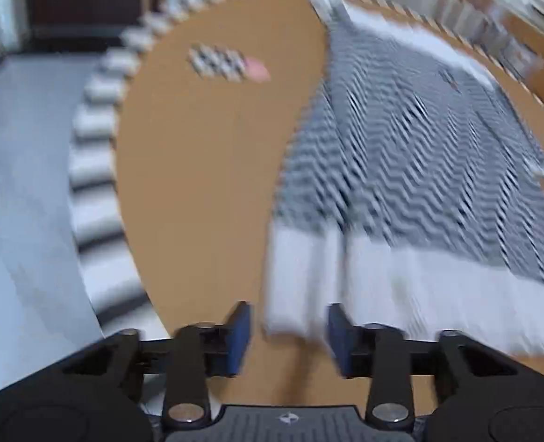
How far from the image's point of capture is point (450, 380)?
0.229 ft

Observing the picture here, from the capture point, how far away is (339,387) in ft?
0.560

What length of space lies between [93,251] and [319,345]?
0.138 m

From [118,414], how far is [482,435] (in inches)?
2.66

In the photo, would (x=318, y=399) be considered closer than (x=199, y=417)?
No

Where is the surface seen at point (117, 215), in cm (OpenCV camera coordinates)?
(-9.4, -0.3, 19.7)

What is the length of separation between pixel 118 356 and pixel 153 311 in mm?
96

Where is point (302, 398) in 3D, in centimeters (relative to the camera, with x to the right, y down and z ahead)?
(1.5, 9.2, 16.4)

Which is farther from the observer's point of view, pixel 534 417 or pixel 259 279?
pixel 259 279

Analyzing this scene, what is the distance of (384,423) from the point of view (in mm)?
55

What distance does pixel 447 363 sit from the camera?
0.075m

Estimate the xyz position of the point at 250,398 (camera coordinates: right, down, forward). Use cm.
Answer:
(-1.1, 8.9, 15.8)

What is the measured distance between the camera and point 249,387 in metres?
0.162

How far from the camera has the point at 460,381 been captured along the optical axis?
0.065 metres

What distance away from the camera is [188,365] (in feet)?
0.258

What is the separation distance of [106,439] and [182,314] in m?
0.130

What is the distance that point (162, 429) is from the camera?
57mm

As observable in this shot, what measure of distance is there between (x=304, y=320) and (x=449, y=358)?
0.380ft

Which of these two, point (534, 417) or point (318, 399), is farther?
point (318, 399)

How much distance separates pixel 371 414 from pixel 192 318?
13.3 cm

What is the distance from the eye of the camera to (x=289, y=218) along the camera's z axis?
0.224m
